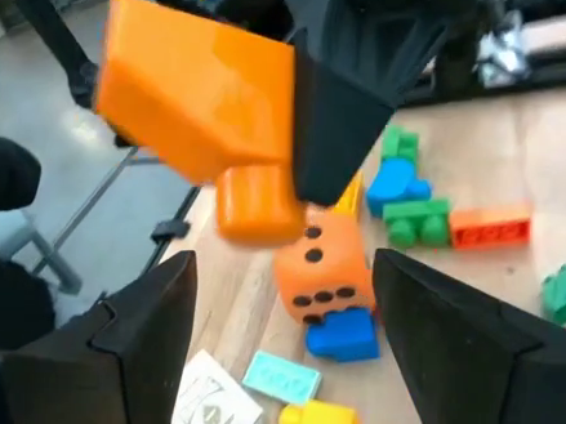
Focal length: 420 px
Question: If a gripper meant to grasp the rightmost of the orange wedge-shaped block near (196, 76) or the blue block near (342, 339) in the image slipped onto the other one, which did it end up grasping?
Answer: the orange wedge-shaped block

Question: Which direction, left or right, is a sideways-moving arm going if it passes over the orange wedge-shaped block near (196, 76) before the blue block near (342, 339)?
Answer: right

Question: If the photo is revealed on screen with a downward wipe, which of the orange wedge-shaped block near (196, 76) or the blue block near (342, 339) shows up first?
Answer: the orange wedge-shaped block

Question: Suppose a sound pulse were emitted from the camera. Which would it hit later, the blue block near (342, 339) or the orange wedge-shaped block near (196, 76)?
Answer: the blue block

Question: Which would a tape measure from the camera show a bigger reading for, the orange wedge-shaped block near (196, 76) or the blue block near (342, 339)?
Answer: the blue block

